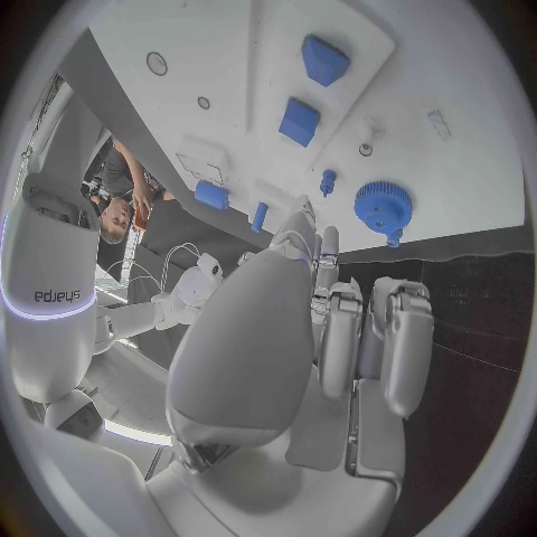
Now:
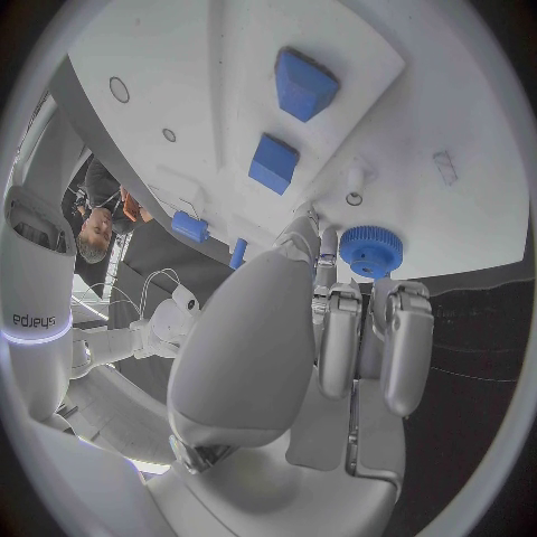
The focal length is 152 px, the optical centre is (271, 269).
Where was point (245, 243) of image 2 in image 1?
[266, 207]
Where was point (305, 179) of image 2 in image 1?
[325, 136]
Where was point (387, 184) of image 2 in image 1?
[393, 140]
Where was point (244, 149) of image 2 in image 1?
[273, 112]
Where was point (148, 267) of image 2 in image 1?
[166, 247]
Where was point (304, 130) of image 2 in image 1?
[325, 93]
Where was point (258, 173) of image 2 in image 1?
[288, 128]
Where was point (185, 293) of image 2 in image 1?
[209, 260]
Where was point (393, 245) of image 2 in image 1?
[403, 199]
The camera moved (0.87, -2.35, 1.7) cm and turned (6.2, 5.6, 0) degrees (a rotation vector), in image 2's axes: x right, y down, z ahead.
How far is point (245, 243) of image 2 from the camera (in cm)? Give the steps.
In image 1: (266, 207)
Lens distortion: too large to triangulate
Estimated depth ≈ 21.1 cm
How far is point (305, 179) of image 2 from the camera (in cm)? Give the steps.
In image 1: (325, 136)
Lens distortion: too large to triangulate
Estimated depth ≈ 8.7 cm
